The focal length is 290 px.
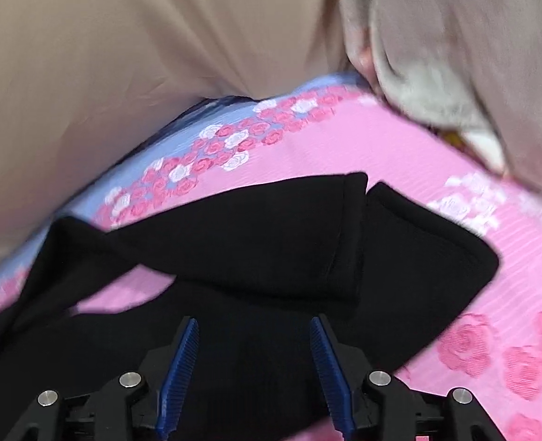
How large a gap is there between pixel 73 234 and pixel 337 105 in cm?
37.2

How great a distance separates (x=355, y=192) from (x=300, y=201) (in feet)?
0.150

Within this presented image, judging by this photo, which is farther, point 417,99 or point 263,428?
point 417,99

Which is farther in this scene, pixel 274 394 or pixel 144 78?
pixel 144 78

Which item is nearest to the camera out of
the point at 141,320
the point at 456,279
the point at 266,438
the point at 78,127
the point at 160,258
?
the point at 266,438

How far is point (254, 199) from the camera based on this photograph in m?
0.256

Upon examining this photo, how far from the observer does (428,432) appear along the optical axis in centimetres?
6.0

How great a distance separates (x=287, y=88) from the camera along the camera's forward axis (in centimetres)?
43.7

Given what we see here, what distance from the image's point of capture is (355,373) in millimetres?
79

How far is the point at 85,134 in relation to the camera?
14.95 inches

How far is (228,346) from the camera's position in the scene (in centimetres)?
16.6

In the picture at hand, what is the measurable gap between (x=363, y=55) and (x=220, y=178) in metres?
0.257

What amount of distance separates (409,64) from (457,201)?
191mm

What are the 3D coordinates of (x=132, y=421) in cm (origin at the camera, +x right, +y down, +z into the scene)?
(-3.6, 5.2, 5.6)

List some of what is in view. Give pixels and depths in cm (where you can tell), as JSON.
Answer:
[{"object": "pink rose-patterned bedspread", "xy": [533, 312]}, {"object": "beige curtain", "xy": [64, 53], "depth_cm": 27.9}, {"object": "grey plush toy", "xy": [463, 53], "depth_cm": 22.7}, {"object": "black pants", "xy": [252, 255], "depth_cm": 21.3}]

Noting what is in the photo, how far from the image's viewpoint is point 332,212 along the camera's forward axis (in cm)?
21.6

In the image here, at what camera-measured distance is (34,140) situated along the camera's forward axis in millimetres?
330

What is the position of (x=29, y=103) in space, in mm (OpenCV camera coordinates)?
(-348, -187, 290)
